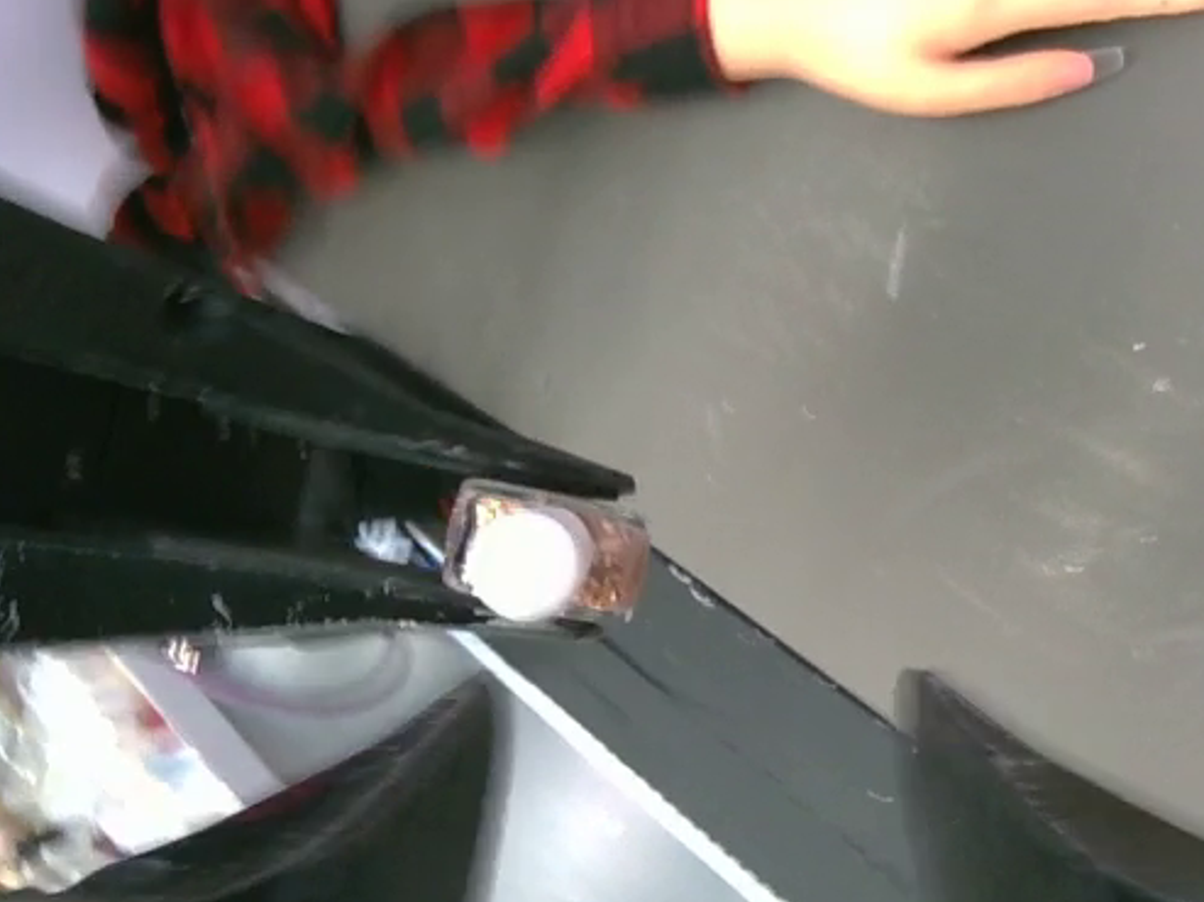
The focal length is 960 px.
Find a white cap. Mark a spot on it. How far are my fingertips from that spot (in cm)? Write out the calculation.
Where the fingertips would meet: pixel (706, 686), depth ~ 14.9 cm
White cap: pixel (526, 561), depth ~ 15.3 cm
Forward = object depth - fingertip depth = 15.3 - 14.9 = 0.4 cm
Right of the fingertips ~ -2.9 cm
Down from the fingertips ~ -1.9 cm
Straight-line distance = sqrt(forward**2 + right**2 + down**2) = sqrt(0.4**2 + (-2.9)**2 + (-1.9)**2) = 3.5 cm
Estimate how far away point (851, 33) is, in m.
0.362
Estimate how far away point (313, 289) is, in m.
0.606
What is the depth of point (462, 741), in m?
0.118
